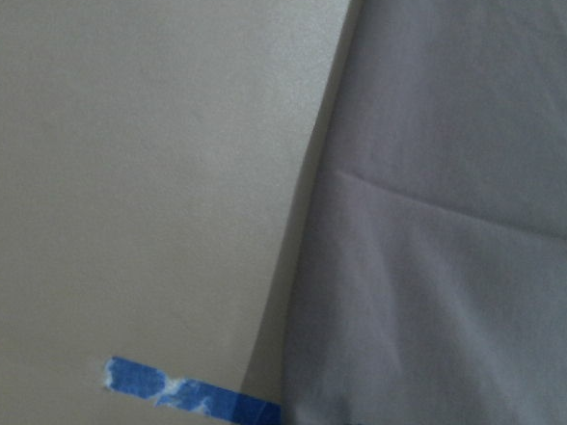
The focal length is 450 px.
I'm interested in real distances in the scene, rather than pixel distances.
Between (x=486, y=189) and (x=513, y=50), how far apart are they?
71mm

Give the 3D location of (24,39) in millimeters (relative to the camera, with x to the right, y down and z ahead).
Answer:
(-80, -53, 137)

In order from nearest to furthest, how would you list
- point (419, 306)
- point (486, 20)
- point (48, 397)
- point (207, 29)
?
point (48, 397) < point (207, 29) < point (419, 306) < point (486, 20)

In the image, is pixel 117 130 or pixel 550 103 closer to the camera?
pixel 117 130

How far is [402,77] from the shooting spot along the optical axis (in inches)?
7.57

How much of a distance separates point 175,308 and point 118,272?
0.022 metres

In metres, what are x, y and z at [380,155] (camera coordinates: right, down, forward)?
(0.040, -0.024, 0.186)

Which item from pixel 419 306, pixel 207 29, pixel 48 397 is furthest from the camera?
pixel 419 306

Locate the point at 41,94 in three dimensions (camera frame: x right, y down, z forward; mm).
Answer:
(-75, -36, 138)

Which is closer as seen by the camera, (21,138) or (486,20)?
(21,138)

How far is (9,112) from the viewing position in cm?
13.5

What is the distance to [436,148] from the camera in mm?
198

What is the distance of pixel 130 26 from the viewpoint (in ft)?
0.490

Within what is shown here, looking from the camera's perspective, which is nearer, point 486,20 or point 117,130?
point 117,130

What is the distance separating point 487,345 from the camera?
8.02 inches

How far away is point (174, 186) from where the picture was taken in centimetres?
15.3

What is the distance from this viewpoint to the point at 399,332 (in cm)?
18.6

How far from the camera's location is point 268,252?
0.165 metres

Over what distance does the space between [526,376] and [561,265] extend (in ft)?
0.191

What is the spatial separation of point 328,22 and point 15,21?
110 millimetres

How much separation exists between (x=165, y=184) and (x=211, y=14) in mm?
64

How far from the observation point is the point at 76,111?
0.466 feet

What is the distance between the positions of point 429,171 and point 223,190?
9.3 cm
